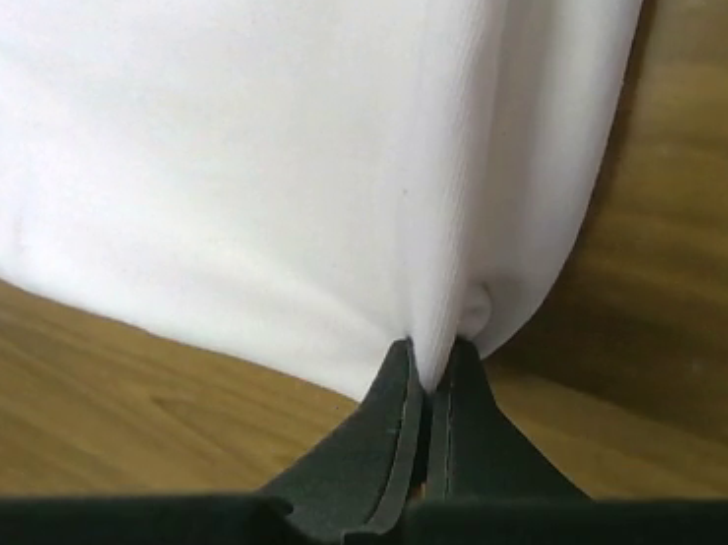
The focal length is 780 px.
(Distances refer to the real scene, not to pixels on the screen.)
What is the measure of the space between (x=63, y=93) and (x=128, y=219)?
0.030 metres

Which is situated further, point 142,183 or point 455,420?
point 142,183

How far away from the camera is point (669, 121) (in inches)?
4.37

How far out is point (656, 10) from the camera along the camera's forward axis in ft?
0.342

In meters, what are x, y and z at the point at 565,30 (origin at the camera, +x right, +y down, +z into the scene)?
(0.029, -0.035, 0.109)

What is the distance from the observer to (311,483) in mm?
83

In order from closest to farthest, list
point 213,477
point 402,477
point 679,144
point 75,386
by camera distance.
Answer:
point 402,477 → point 679,144 → point 213,477 → point 75,386

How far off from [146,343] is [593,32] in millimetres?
160

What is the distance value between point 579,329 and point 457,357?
0.025 m

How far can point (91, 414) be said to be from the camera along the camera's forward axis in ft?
0.875

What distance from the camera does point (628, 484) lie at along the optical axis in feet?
0.496

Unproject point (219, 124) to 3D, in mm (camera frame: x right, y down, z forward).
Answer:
(-28, -29, 155)

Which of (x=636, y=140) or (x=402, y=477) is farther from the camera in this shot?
(x=636, y=140)

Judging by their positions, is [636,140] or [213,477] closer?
[636,140]

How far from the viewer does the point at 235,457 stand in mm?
230

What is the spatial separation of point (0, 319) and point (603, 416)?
8.05 inches

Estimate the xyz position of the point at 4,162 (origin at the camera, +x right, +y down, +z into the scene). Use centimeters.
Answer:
(-8.5, -2.6, 19.5)

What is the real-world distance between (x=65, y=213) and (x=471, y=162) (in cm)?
10.9

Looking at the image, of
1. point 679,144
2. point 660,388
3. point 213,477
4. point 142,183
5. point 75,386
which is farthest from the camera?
point 75,386

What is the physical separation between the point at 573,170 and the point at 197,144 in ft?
0.258

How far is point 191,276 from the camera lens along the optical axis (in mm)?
174

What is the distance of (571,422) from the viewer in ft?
0.496

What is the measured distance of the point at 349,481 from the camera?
0.083m
